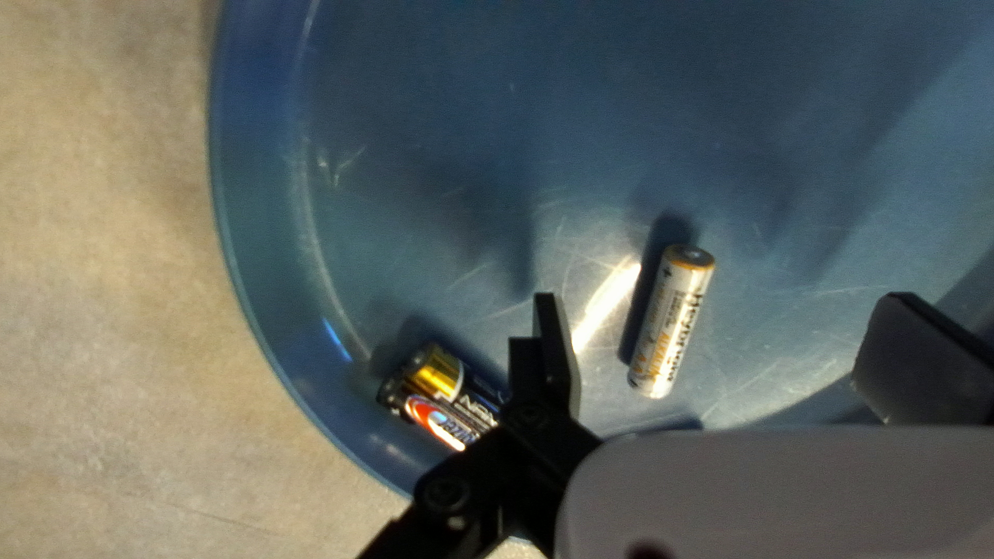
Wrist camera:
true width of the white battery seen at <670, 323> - 1.4 cm
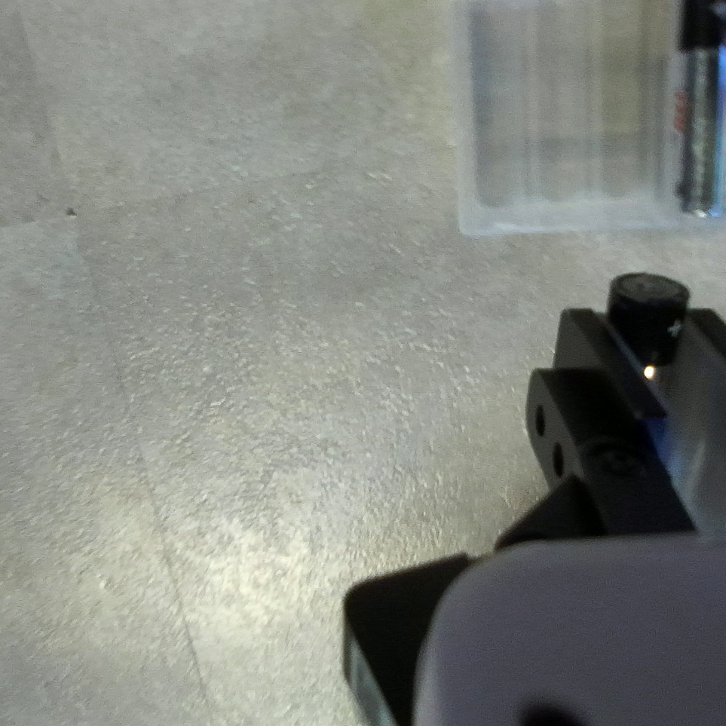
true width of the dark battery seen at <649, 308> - 1.3 cm
